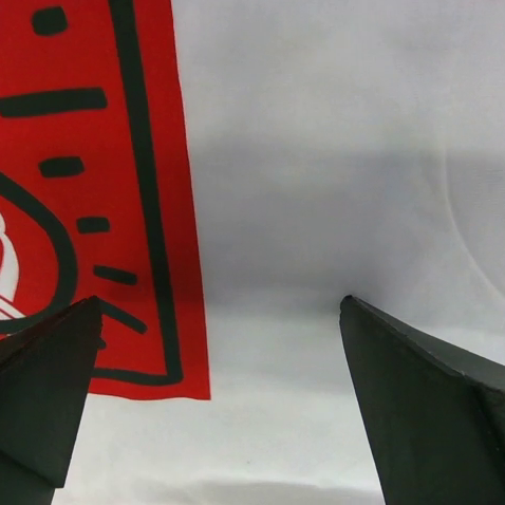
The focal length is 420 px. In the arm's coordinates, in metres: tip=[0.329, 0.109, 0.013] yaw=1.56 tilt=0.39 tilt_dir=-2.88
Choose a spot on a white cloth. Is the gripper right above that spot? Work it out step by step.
White cloth: pixel (369, 161)
Where the gripper would land: (222, 297)
Offset right in the image ≈ 0.044 m
Offset up in the image ≈ 0.053 m
Image right, in the arm's axes = (cos(yaw), sin(yaw)) = (cos(1.56), sin(1.56)) = (0.011, 1.000)
Image up, in the arm's axes = (-sin(yaw), cos(yaw)) = (-1.000, 0.011)
Move = offset right × image right + offset up × image up = 0.044 × (0.011, 1.000) + 0.053 × (-1.000, 0.011) = (-0.053, 0.045) m
Target = tip + move = (0.329, 0.109) + (-0.053, 0.045) = (0.276, 0.154) m
Length of the move = √((-0.053)² + 0.045²) = 0.070 m
Lined up (within 0.02 m)? 0.070 ≥ 0.02, so no
